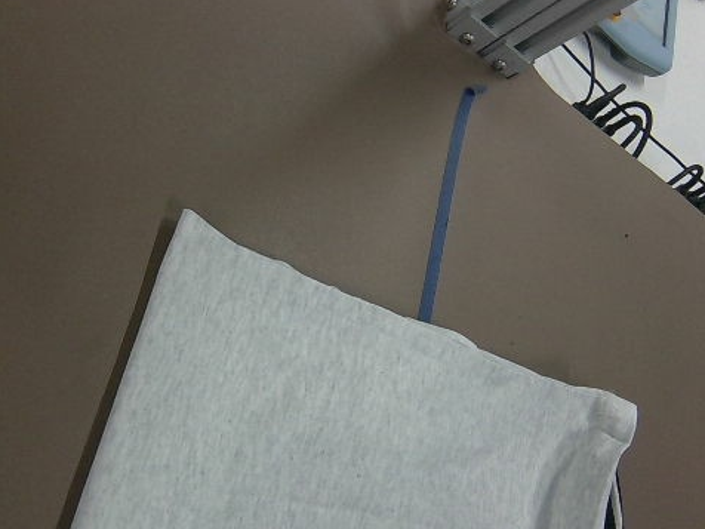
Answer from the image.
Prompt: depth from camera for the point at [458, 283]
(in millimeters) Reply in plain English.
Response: The point at [458, 283] sits 413 mm from the camera.

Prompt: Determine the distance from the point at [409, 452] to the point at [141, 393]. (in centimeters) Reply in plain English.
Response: The Euclidean distance from the point at [409, 452] to the point at [141, 393] measures 14.9 cm.

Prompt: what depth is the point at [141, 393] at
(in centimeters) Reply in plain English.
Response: From the viewpoint of this photo, the point at [141, 393] is 27.7 cm away.

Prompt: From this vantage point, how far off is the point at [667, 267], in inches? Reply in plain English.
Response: The camera sees the point at [667, 267] at a depth of 22.2 in.

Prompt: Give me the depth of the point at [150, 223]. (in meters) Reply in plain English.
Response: The point at [150, 223] is at a depth of 0.302 m.

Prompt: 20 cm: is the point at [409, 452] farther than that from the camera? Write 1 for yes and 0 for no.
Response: 1

